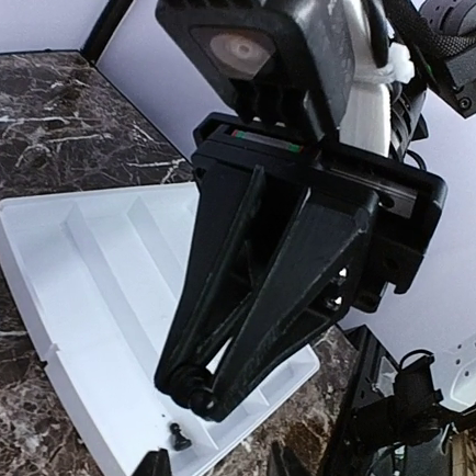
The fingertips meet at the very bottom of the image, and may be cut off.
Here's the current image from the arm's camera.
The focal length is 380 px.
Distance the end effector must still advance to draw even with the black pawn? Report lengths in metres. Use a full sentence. The black pawn lies ahead of the gripper tips, along the gripper axis, by 0.143 m.
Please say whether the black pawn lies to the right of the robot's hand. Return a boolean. false
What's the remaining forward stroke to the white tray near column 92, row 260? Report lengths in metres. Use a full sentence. The forward offset of the white tray from the gripper's fingertips along the approach axis is 0.249 m.
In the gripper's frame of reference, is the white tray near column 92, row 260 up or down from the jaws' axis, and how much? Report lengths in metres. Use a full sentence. For the arm to point straight at the white tray near column 92, row 260, its up/down shift in the gripper's frame is 0.047 m down.
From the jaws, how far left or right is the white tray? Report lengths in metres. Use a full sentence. Centering the tool tip on the white tray calls for a sideways translation of 0.114 m left.
